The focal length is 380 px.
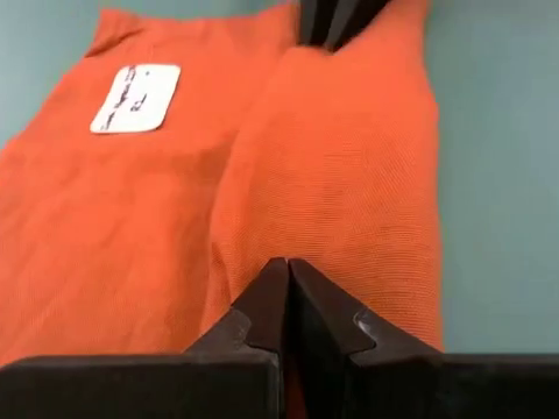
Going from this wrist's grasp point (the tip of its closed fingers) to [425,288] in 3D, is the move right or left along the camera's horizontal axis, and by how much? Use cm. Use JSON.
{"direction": "right", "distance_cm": 3.6}

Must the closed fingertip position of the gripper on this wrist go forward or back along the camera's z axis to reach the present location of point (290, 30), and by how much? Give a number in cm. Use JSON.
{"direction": "forward", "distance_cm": 4.6}

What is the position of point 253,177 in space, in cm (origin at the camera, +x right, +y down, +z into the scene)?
(-0.8, -1.0, 11.8)

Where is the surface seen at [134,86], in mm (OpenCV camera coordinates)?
(-60, -51, 151)

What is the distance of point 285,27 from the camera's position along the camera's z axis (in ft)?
0.518

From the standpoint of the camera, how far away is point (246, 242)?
110 millimetres

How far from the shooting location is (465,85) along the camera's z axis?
14.8 centimetres

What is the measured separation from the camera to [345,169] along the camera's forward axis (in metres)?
0.119

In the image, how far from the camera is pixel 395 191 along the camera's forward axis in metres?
0.114

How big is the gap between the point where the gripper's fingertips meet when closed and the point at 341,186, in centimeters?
3.2

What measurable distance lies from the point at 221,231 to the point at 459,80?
0.110 m

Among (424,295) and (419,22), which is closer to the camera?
(424,295)

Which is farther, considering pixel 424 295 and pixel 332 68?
pixel 332 68

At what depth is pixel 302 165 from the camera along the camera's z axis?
4.75 inches

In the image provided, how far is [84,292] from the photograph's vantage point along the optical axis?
0.371ft

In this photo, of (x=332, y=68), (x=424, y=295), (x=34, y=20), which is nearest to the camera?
(x=424, y=295)

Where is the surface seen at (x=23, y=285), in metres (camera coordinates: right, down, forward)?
(-0.081, 0.024, 0.113)

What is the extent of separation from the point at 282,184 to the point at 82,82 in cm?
10.6

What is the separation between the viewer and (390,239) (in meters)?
0.108

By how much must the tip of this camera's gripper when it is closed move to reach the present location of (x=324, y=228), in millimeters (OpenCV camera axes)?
(11, -14, 2)

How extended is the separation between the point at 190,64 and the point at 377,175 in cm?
9.3

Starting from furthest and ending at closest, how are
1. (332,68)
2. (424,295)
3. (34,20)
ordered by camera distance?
(34,20)
(332,68)
(424,295)

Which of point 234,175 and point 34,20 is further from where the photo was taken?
point 34,20

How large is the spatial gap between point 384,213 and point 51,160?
12.0cm

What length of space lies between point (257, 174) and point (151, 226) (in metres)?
0.040

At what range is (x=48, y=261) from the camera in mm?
117

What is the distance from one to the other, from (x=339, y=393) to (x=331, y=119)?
0.090 metres
